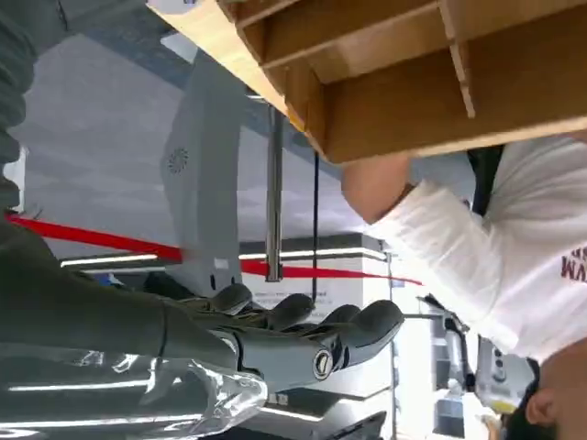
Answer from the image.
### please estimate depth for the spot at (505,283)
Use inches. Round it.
25 in.

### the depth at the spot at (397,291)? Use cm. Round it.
The camera is 648 cm from the spot at (397,291).

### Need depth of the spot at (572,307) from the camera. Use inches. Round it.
25 in.

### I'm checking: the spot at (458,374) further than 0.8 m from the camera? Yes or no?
yes

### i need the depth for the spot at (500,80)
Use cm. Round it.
Depth: 23 cm.

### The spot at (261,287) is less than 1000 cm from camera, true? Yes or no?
yes

